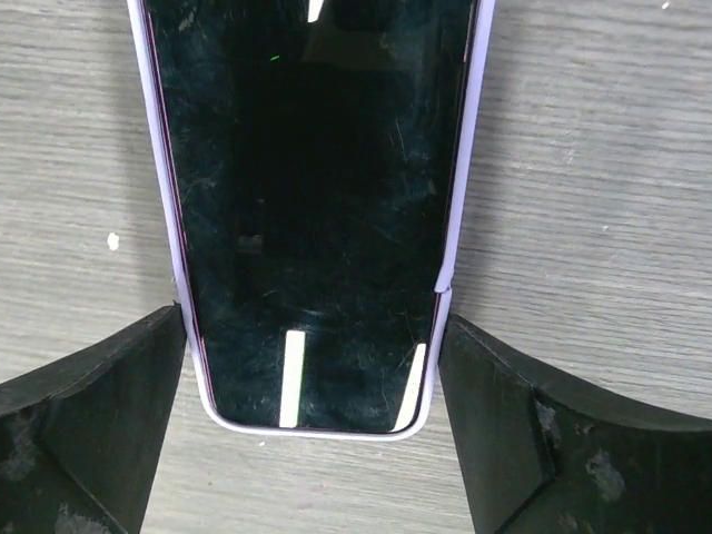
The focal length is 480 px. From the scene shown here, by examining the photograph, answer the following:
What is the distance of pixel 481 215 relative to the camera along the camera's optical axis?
0.14m

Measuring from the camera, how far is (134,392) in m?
0.11

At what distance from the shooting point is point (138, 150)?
12.7 cm

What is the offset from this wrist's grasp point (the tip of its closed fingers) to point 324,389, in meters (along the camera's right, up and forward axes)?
(0.005, -0.022, 0.005)

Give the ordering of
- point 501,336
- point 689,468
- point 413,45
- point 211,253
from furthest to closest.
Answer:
point 501,336
point 211,253
point 413,45
point 689,468

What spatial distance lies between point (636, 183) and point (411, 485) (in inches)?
5.45

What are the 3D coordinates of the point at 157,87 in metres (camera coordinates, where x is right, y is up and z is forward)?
(-0.046, 0.042, 0.108)

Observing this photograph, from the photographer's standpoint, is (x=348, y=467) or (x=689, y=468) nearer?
(x=689, y=468)

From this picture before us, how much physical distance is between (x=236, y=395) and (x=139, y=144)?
84mm

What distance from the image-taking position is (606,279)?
0.473ft

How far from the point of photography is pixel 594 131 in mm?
123

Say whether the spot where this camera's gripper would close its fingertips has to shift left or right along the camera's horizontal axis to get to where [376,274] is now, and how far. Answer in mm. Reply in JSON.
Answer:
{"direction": "right", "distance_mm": 21}

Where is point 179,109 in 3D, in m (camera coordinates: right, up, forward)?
(-0.042, 0.037, 0.110)

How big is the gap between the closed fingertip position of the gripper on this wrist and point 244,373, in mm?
26

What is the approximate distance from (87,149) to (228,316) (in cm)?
6.1

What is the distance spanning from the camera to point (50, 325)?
0.16 metres

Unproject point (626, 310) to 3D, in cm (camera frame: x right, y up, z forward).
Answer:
(8.0, -1.3, 14.9)

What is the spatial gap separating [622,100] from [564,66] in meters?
0.02

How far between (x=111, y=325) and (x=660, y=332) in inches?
6.94

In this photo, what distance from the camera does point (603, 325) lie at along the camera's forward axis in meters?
0.15

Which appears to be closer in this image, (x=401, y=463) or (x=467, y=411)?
(x=467, y=411)

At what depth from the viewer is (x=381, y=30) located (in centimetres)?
10.3

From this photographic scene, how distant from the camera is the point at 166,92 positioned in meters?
0.11

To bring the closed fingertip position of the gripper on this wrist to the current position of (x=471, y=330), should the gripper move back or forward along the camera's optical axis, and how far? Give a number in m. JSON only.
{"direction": "back", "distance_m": 0.022}

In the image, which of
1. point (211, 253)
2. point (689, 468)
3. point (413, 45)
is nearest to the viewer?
point (689, 468)

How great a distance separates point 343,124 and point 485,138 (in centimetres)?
3.7

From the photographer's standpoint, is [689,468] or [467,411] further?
[467,411]
